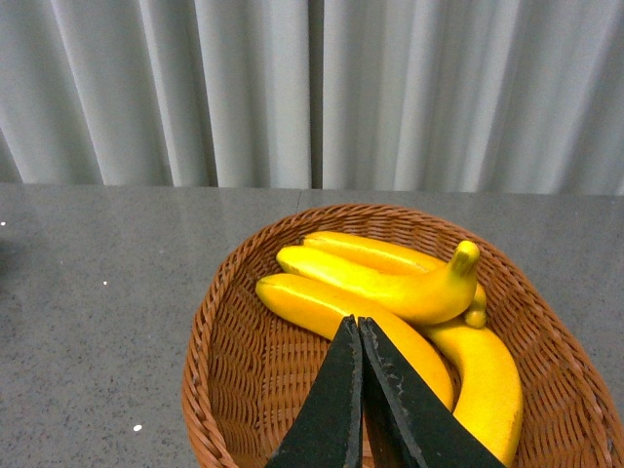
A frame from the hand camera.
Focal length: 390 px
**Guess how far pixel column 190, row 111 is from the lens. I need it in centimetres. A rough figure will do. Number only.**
61

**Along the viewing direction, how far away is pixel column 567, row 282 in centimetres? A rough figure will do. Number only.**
42

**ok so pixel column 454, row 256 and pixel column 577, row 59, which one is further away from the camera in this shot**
pixel column 577, row 59

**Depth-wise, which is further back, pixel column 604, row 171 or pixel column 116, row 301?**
pixel column 604, row 171

